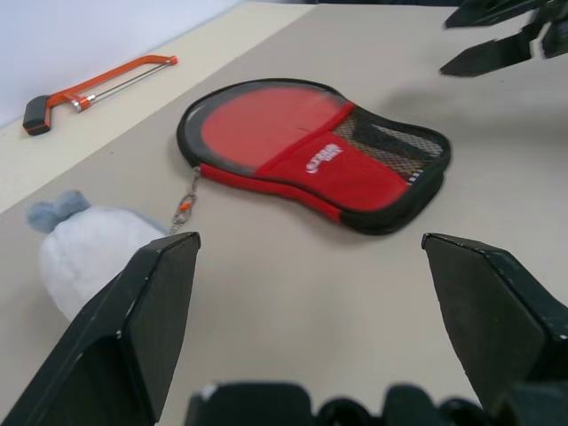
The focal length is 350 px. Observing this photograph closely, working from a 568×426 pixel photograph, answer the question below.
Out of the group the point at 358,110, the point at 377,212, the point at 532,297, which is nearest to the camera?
the point at 532,297

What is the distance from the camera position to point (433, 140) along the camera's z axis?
12.37 inches

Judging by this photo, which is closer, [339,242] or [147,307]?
[147,307]

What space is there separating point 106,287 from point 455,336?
79 millimetres

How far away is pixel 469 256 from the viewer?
0.260ft

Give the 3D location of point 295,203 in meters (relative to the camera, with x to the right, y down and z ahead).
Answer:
(0.011, -0.008, 0.311)

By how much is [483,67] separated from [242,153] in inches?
9.27

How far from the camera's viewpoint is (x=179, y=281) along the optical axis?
8.7 cm

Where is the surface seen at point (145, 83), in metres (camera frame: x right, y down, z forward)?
(-0.223, -0.207, 0.562)

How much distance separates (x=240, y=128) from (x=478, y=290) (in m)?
0.340

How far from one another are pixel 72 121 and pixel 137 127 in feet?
0.417

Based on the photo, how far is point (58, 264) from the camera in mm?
190

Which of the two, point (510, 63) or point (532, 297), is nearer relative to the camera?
point (532, 297)

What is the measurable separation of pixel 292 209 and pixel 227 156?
0.300 ft

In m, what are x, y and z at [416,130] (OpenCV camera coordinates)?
(0.124, -0.077, 0.329)

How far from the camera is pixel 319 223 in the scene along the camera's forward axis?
0.292 m

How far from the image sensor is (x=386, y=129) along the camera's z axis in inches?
13.37

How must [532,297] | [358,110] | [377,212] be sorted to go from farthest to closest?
[358,110] → [377,212] → [532,297]

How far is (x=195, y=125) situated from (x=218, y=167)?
0.309 ft

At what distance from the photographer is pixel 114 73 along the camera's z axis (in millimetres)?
598

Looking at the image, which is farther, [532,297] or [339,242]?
[339,242]

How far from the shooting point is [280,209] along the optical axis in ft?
1.019

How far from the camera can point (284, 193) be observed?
0.307 m
